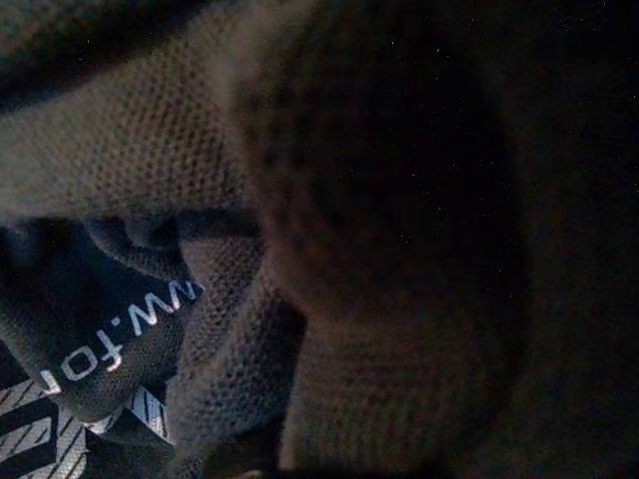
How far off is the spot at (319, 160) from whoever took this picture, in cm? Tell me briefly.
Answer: Relative to the camera, the spot at (319, 160) sits at a depth of 5.9 cm.
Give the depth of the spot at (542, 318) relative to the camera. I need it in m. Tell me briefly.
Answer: The range from the camera to the spot at (542, 318) is 0.061 m.
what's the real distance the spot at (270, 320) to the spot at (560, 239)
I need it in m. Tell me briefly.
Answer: The estimated distance from the spot at (560, 239) to the spot at (270, 320) is 0.048 m.
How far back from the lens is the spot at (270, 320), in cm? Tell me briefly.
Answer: The distance from the camera to the spot at (270, 320) is 7.2 cm.
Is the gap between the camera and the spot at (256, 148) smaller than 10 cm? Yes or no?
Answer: yes
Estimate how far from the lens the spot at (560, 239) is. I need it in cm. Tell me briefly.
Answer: The camera sees the spot at (560, 239) at a depth of 5.8 cm.
